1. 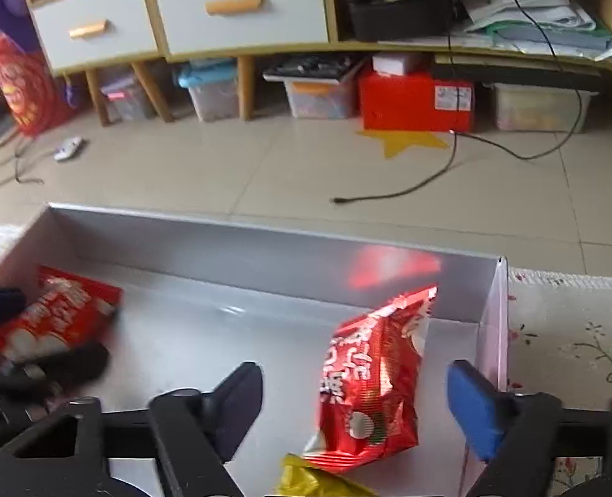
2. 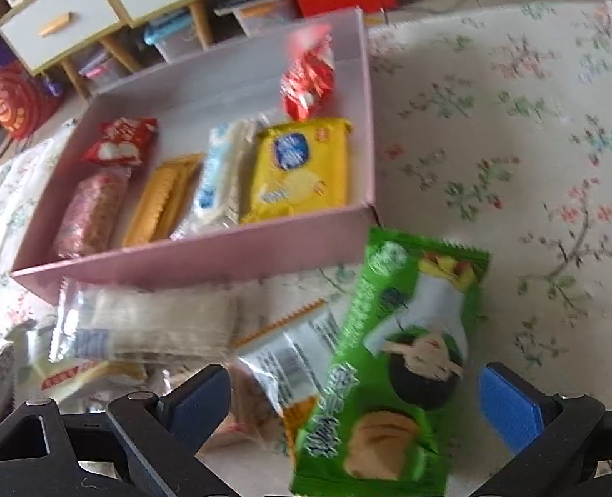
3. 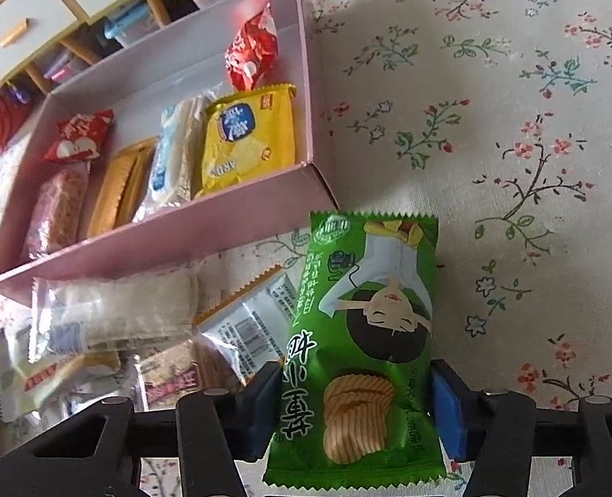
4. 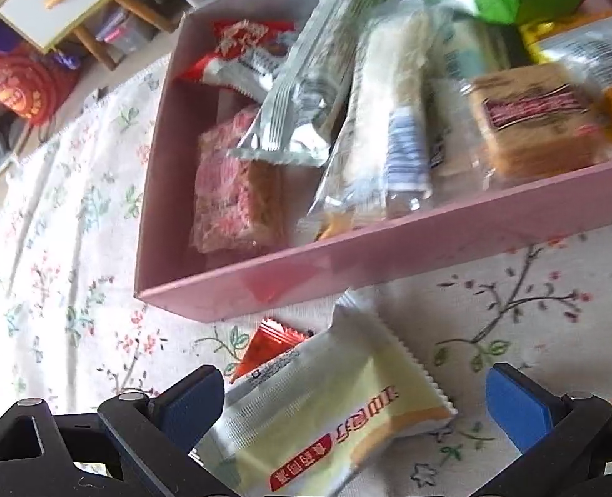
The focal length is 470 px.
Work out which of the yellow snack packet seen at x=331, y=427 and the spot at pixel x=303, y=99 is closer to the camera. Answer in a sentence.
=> Depth-wise, of the yellow snack packet seen at x=331, y=427 and the spot at pixel x=303, y=99, the nearer is the yellow snack packet seen at x=331, y=427.
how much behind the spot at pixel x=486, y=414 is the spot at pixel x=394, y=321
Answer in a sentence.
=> The distance from the camera to the spot at pixel x=394, y=321 exceeds that to the spot at pixel x=486, y=414 by 1.2 inches.
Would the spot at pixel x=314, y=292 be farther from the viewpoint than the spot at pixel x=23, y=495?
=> Yes.
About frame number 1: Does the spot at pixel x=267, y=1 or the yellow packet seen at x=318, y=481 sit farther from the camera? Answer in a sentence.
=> Of the spot at pixel x=267, y=1 and the yellow packet seen at x=318, y=481, the more distant from the viewpoint is the spot at pixel x=267, y=1.
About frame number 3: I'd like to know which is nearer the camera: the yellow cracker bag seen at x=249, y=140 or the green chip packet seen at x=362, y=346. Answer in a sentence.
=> The nearer to the camera, of the yellow cracker bag seen at x=249, y=140 and the green chip packet seen at x=362, y=346, is the green chip packet.
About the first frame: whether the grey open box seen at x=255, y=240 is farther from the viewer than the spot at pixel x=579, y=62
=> No.
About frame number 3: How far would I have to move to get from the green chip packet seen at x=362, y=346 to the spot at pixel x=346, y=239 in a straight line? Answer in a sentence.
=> Measured point to point, the green chip packet seen at x=362, y=346 and the spot at pixel x=346, y=239 are 1.6 inches apart.
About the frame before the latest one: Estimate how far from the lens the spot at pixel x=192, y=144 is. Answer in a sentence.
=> The spot at pixel x=192, y=144 is at a depth of 10.8 inches.
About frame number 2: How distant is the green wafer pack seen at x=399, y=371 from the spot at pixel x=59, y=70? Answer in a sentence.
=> Measured point to point, the spot at pixel x=59, y=70 and the green wafer pack seen at x=399, y=371 are 57.8 inches apart.
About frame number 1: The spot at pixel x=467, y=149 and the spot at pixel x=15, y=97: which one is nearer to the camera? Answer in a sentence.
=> Looking at the spot at pixel x=467, y=149 and the spot at pixel x=15, y=97, the camera sits closer to the spot at pixel x=467, y=149.
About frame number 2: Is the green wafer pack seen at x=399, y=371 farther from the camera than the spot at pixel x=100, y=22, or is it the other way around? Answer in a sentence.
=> Of the green wafer pack seen at x=399, y=371 and the spot at pixel x=100, y=22, the more remote from the camera is the spot at pixel x=100, y=22.
